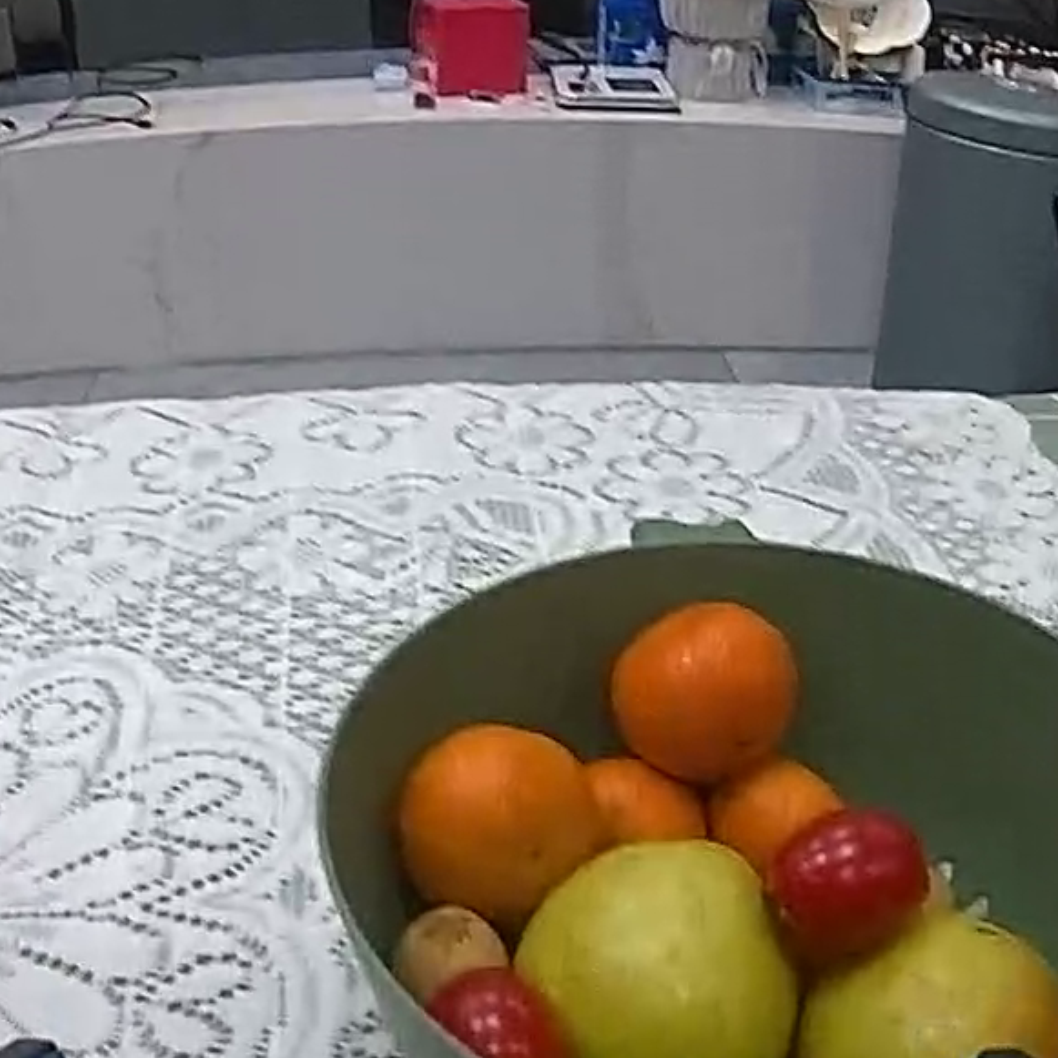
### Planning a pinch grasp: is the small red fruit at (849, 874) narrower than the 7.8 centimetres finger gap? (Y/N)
Y.

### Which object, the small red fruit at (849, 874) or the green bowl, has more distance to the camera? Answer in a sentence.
When the small red fruit at (849, 874) and the green bowl are compared by camera distance, the farther is the green bowl.

